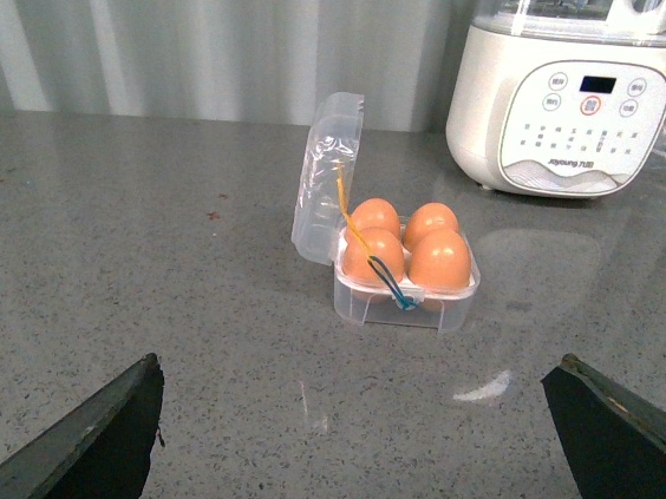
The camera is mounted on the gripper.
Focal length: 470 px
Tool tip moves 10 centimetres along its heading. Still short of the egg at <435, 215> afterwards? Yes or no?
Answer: yes
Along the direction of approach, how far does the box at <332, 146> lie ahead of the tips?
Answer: About 19.7 centimetres along the axis.
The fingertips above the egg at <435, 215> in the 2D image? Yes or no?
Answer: No.
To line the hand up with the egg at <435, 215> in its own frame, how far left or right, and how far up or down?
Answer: Move 8.2 centimetres to the right and 6.8 centimetres down.
